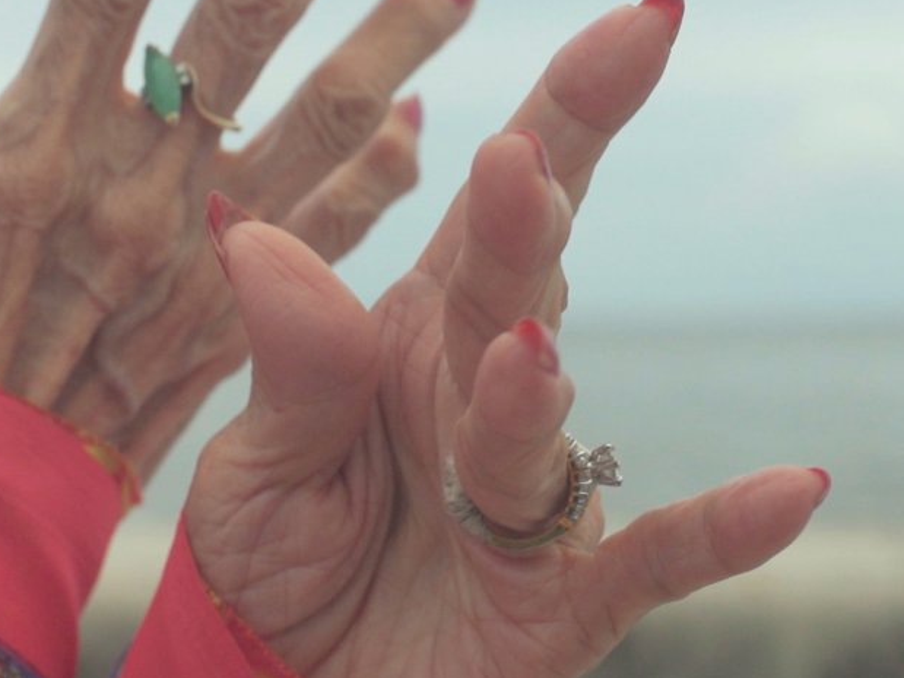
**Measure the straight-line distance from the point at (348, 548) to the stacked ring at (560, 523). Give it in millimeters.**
Somewhere around 46 millimeters.

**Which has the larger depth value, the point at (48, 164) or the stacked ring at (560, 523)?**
That's the point at (48, 164).

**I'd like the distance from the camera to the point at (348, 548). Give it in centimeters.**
Somewhere near 48.6 centimeters.

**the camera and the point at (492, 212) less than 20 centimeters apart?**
no

